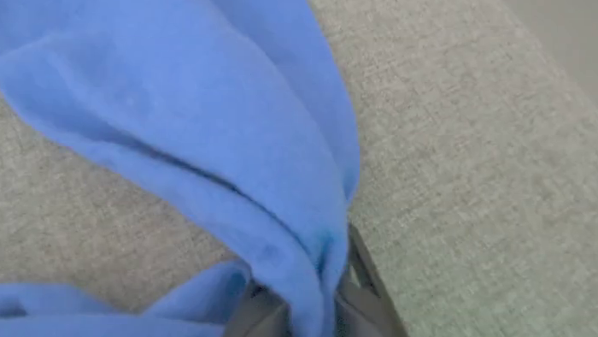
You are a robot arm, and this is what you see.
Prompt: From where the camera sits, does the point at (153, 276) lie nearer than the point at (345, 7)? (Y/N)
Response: Y

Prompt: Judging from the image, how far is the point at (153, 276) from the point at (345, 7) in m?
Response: 0.113

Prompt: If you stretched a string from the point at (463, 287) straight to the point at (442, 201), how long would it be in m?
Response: 0.026

